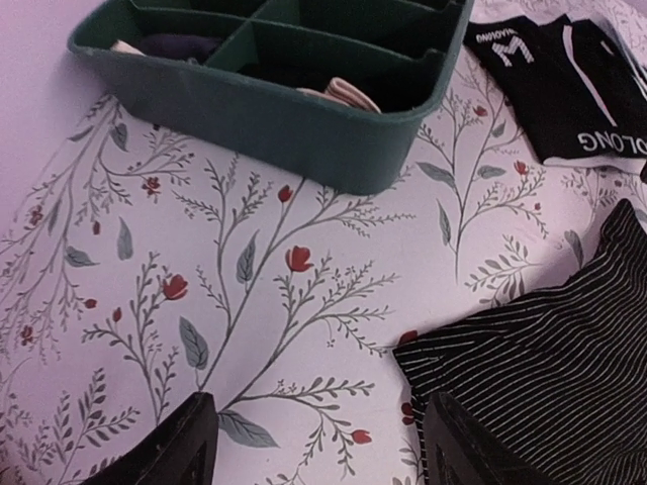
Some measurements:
Pixel (608, 272) is how far from the camera? Give it in cm.
About 15.5 centimeters.
Camera-to-pixel (227, 423) range? Give it in cm.
About 15.9 centimeters.
Pixel (241, 448) is less than 7 centimeters from camera, true? True or false?
False.
Along the viewing direction, how far away is pixel (242, 422)? Give it in cm.
About 16.0 centimeters.
What distance separates pixel (528, 351) from the camera? Give it in cm.
About 15.7 centimeters.
